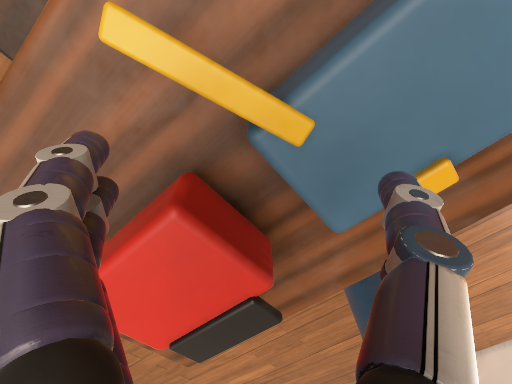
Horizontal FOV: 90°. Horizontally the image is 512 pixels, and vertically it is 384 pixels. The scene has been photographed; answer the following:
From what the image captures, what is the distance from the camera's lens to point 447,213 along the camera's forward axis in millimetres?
301

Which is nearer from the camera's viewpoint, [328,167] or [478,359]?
[328,167]

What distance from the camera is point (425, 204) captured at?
9.9 centimetres

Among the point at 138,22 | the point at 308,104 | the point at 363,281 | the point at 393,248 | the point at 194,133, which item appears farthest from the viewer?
the point at 363,281

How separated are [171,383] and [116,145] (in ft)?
9.195

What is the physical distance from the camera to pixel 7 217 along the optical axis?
60 mm

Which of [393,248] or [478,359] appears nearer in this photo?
[393,248]

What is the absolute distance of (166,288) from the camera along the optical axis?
0.784 feet

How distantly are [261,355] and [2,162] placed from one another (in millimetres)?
2305

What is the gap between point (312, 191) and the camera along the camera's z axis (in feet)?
0.667

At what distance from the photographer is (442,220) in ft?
0.305

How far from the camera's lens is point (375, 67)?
0.157m

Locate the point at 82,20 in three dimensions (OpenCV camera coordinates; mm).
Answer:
(-132, -131, 194)

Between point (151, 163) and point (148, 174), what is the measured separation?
1.4 cm

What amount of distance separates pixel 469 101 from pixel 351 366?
2.678m

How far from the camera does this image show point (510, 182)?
280 millimetres

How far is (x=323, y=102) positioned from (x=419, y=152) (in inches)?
3.31

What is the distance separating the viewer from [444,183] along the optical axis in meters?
0.195

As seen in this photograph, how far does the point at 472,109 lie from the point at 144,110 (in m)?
0.254

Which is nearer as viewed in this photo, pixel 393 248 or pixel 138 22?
pixel 393 248

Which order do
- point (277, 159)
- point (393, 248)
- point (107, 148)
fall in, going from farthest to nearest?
1. point (277, 159)
2. point (107, 148)
3. point (393, 248)

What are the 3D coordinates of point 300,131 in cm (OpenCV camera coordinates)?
(3.0, -4.1, 17.4)

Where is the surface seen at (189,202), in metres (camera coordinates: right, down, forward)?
(-0.055, 0.009, 0.210)
